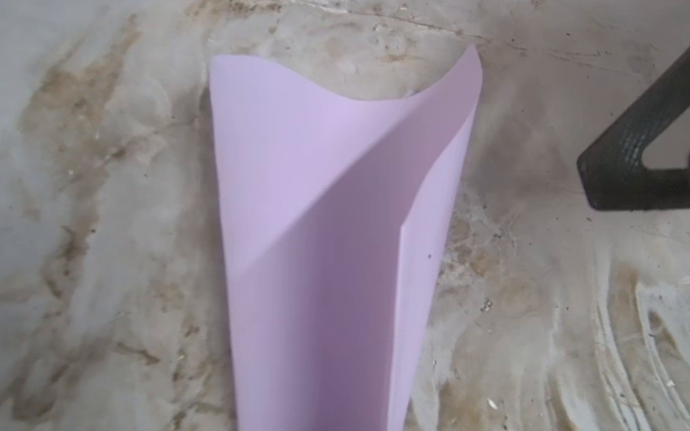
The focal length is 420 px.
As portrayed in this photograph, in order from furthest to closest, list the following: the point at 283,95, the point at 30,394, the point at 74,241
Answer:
the point at 283,95 > the point at 74,241 > the point at 30,394

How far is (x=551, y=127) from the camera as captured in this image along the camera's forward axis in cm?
17.2

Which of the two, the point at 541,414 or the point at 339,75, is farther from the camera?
the point at 339,75

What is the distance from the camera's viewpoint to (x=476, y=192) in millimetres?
149

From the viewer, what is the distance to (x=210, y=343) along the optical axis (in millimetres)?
109

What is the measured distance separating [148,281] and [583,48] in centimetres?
20.7

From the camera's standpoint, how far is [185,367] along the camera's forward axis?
0.346ft

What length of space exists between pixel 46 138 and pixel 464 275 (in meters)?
0.129

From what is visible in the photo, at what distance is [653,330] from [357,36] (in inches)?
5.85

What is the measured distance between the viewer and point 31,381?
0.100 metres

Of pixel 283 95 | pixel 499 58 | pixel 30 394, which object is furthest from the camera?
pixel 499 58

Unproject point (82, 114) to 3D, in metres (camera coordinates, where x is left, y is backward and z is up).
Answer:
(0.078, -0.141, 0.027)

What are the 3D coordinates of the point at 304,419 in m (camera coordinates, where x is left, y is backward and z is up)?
(0.010, -0.103, -0.048)

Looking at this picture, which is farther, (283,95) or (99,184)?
(283,95)

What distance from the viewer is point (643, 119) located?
0.107 m

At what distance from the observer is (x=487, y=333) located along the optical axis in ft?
0.398

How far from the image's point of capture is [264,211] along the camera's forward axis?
13.0cm

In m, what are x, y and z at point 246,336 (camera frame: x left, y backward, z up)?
(0.025, -0.111, -0.030)

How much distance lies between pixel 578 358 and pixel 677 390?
0.035 meters

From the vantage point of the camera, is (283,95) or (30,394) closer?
(30,394)

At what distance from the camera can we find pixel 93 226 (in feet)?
0.401

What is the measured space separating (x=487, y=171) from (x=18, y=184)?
143 mm

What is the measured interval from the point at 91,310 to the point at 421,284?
88 millimetres
